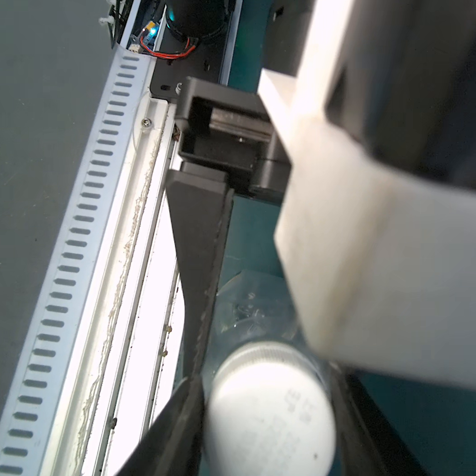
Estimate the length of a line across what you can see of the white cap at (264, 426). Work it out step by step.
Real span ≈ 3.8 cm
Edges: (204, 426), (335, 426)
Span in pixels = 335 - 204 = 131 px
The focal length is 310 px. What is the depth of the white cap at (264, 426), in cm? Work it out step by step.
Depth = focal length × real span / span in pixels = 310 × 3.8 / 131 = 9.0 cm
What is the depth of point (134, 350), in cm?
26.4
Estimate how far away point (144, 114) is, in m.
0.327
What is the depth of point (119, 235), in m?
0.291
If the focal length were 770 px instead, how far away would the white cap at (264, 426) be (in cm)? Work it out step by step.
Depth = focal length × real span / span in pixels = 770 × 3.8 / 131 = 22.3 cm
